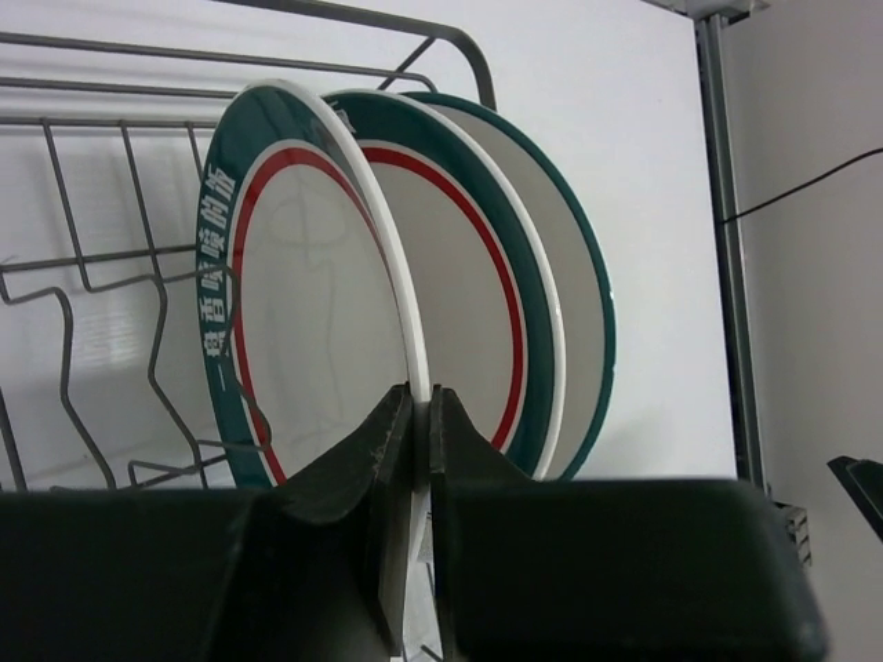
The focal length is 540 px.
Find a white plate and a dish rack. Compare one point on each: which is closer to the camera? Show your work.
White plate: at (473, 247), depth ≈ 18.2 cm
Dish rack: at (127, 127), depth ≈ 27.3 cm
Compare the depths: 18.2 < 27.3
Closer to the camera: white plate
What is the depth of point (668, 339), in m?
0.594
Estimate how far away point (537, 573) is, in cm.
3.0
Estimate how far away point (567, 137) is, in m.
0.491
